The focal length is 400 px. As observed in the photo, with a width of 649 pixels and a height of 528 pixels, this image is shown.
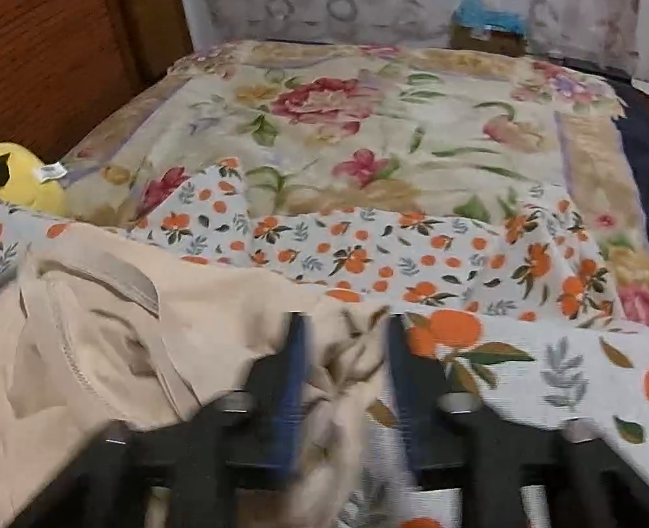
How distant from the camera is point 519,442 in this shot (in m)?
0.070

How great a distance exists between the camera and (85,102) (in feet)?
3.109

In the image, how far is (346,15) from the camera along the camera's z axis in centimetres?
163.4

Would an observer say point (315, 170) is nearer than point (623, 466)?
No

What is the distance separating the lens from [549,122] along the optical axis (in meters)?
0.735

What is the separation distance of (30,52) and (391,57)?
3.291ft

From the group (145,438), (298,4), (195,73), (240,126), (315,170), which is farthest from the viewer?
(298,4)

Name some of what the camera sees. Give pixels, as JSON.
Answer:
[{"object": "beige garment", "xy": [88, 366]}]

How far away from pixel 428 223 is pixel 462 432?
0.477 metres

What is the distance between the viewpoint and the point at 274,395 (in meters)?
0.090

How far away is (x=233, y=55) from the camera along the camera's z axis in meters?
1.131

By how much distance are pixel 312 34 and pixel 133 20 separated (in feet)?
3.329

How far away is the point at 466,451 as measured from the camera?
73 mm

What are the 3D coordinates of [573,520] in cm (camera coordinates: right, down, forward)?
(4.3, 4.8, 5.1)

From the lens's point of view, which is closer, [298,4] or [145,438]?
[145,438]

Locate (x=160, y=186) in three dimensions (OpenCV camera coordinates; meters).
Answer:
(-0.323, -0.146, 0.735)

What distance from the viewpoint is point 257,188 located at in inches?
26.84

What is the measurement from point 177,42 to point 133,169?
140.9cm
